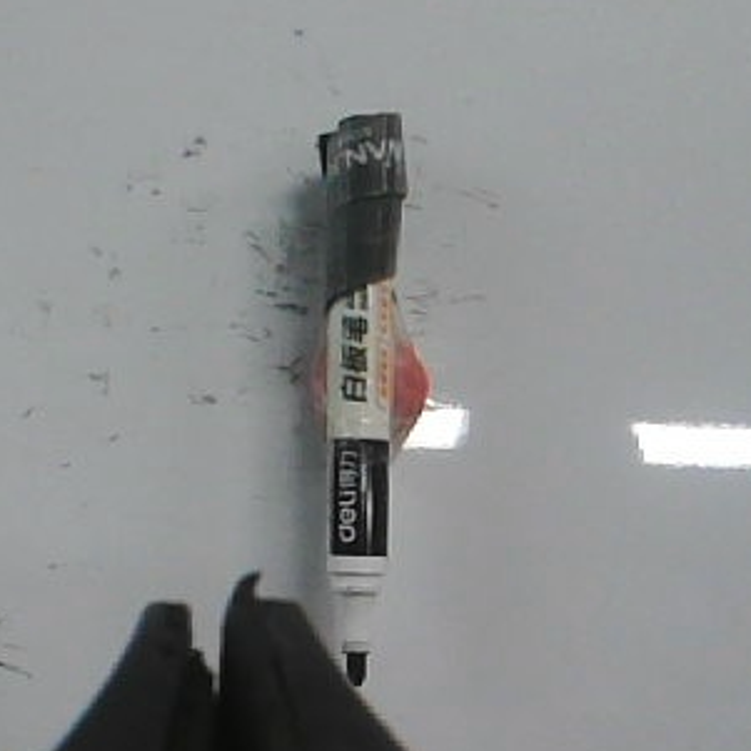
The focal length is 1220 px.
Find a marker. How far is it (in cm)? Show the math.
Position in the image: (363, 153)
Edges: (362, 116), (371, 642)
Size in pixels = sqrt((371 - 362)^2 + (642 - 116)^2) = 526 px
Real size ≈ 13.3 cm
Distance = focal length * real size / size in pixels = 1220 * 13.3 / 526 = 30.8 cm
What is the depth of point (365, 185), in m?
0.295
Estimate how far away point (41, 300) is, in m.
0.324
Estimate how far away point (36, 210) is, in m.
0.326
